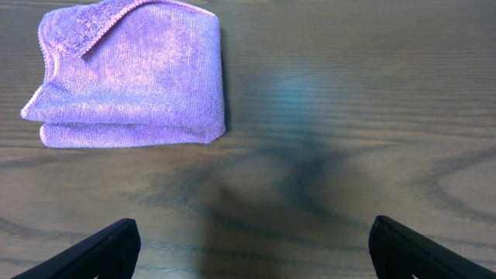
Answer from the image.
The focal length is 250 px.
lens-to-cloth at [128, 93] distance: 201 mm
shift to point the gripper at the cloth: left: 98 mm, up: 17 mm
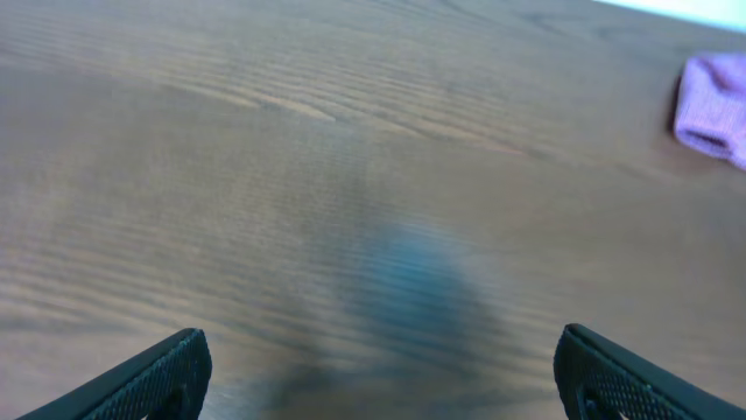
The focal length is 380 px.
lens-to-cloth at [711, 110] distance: 341 mm
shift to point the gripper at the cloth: right: 305 mm, up: 4 mm
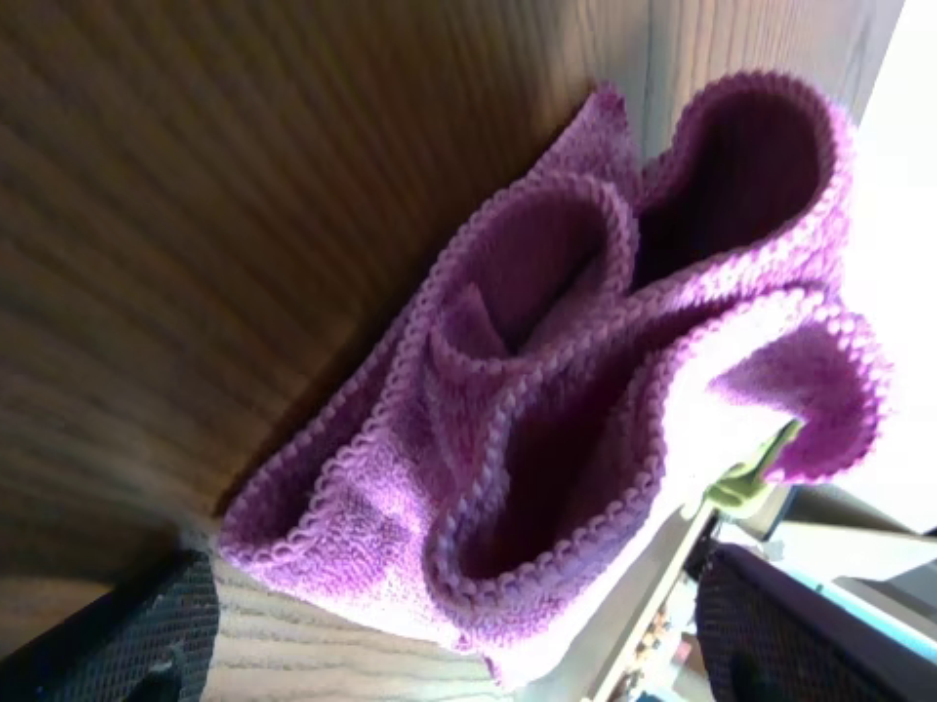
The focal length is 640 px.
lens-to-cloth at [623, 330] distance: 87 mm
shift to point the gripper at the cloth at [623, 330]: right: 25 mm, up: 37 mm
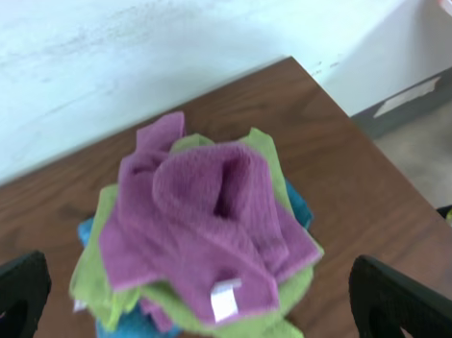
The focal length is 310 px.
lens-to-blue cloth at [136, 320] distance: 295 mm
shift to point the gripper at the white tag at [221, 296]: right: 19 mm, down: 123 mm
